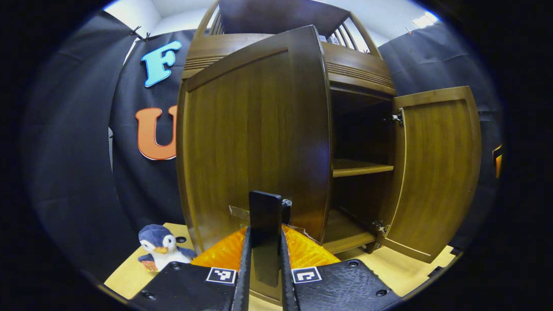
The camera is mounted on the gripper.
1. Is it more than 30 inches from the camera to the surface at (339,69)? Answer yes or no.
No
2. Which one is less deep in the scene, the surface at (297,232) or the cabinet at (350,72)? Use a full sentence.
When the surface at (297,232) and the cabinet at (350,72) are compared by distance to the camera, the closer is the surface at (297,232).
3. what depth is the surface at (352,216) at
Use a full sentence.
Measured from the camera, the surface at (352,216) is 21.6 inches away.
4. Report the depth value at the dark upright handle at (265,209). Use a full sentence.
The distance from the camera to the dark upright handle at (265,209) comes out to 4.5 inches.
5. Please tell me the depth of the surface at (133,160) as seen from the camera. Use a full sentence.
In this image, the depth of the surface at (133,160) is roughly 22.3 inches.
